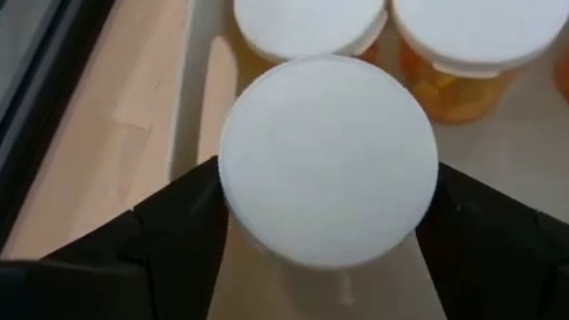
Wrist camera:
Could you tell me the width of the white cap near (327,160), in centimeters? Answer in JSON.
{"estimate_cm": 4.4}
Find the distance between the white cap near (327,160) and the camera. [centimeters] Answer in JSON.
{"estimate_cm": 9.0}
